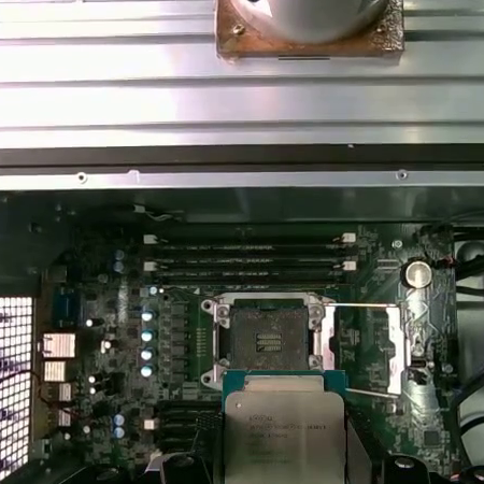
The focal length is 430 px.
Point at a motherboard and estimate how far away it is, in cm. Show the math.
Pixel: (169, 305)
Edges: (45, 343), (456, 349)
Apparent span = sqrt((456 - 45)^2 + (349 - 343)^2) = 411 px
Actual span ≈ 29.8 cm
Distance = focal length * actual span / apparent span = 430 * 29.8 / 411 = 31.2 cm
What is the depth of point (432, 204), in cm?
27.0
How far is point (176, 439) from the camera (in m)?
0.317
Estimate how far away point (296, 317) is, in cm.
32.2
